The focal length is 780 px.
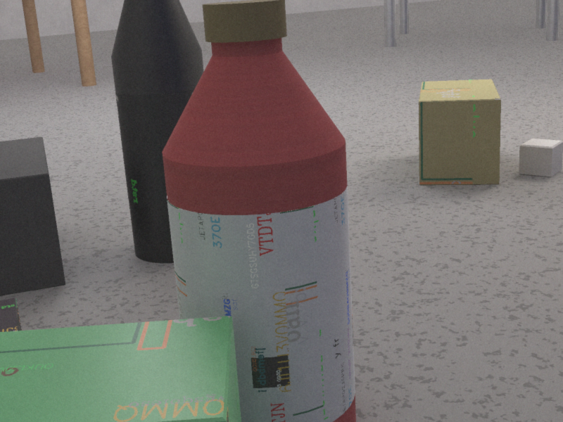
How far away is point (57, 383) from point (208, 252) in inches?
2.82

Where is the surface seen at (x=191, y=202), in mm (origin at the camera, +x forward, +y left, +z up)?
(276, 32, 3)

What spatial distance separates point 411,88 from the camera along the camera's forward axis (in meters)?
1.229

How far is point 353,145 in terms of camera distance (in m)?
0.852

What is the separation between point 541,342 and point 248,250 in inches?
7.43

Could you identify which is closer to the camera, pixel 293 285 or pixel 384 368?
pixel 293 285

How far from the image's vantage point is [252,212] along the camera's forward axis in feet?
0.881

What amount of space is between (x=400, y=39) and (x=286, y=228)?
1.935 meters

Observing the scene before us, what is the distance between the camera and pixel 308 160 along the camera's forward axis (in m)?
0.269

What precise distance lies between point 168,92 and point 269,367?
0.259m

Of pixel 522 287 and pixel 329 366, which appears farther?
pixel 522 287

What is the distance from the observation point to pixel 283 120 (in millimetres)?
270

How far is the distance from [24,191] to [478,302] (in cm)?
27.9

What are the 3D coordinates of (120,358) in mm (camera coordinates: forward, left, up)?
(245, 51, -46)

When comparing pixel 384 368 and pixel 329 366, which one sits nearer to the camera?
pixel 329 366

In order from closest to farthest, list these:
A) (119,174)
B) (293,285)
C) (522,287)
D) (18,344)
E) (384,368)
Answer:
(18,344) < (293,285) < (384,368) < (522,287) < (119,174)

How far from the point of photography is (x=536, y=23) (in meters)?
2.179

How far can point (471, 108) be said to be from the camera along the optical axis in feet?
2.140

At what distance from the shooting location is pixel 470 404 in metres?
0.337

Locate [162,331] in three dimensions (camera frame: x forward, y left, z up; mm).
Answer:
(262, 40, -41)

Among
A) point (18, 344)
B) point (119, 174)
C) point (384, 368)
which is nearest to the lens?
point (18, 344)

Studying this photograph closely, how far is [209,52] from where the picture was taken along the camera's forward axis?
2.083m

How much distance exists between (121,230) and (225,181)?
1.175 feet
